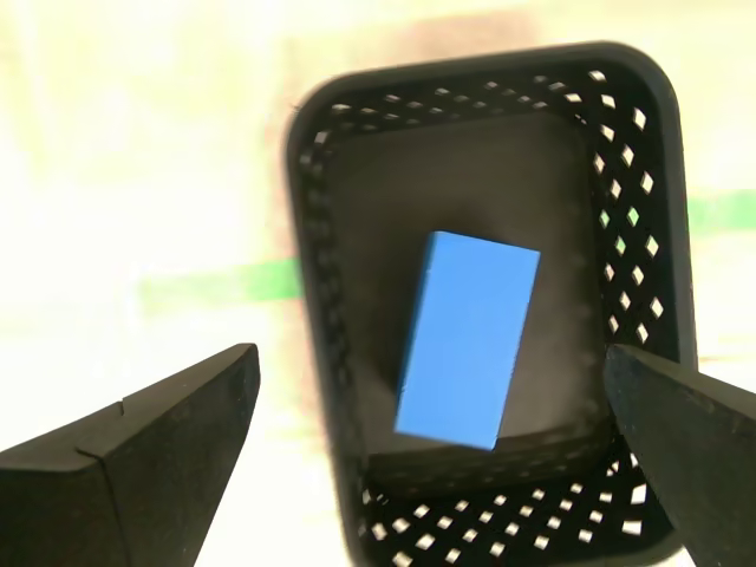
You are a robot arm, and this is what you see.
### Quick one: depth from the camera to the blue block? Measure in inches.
6.9 inches

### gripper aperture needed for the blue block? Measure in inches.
1.6 inches

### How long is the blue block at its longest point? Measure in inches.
3.1 inches

